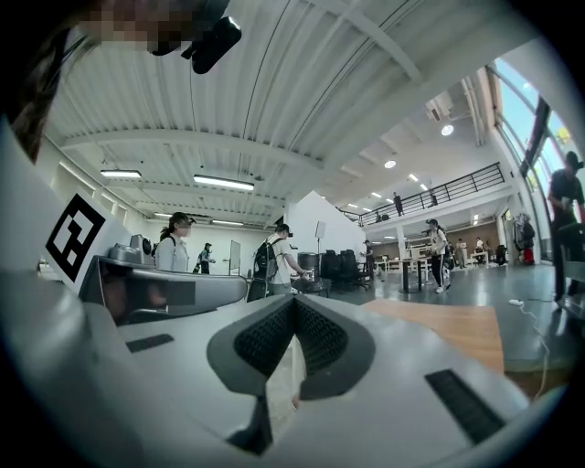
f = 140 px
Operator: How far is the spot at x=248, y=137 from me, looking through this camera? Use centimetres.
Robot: 185.2
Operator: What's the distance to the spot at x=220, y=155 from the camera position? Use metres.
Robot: 2.180
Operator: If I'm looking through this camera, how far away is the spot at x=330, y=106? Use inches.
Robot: 53.0
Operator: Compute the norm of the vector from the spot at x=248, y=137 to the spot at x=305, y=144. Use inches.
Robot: 36.2
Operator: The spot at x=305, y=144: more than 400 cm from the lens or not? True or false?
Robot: false
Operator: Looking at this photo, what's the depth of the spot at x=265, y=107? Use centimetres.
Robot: 137.4
